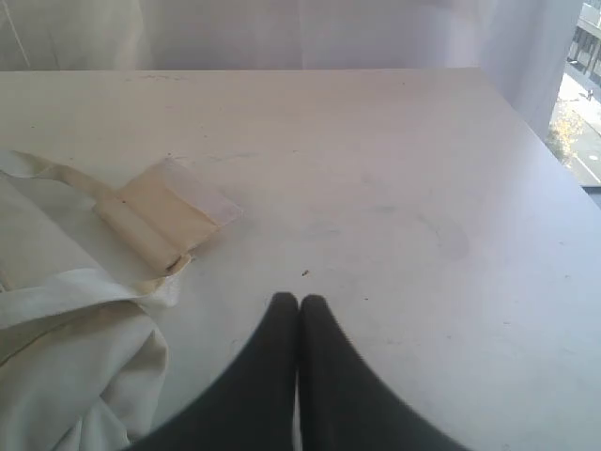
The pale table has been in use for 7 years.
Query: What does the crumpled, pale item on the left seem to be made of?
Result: It seems to be made of cloth or a similar soft, flexible material.
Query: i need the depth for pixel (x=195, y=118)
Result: ~56.7 centimeters
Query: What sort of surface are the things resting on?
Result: They are resting on a plain, pale, flat tabletop.
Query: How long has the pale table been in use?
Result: The pale table has been in use for 7 years.
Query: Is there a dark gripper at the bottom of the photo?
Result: Yes, there is.
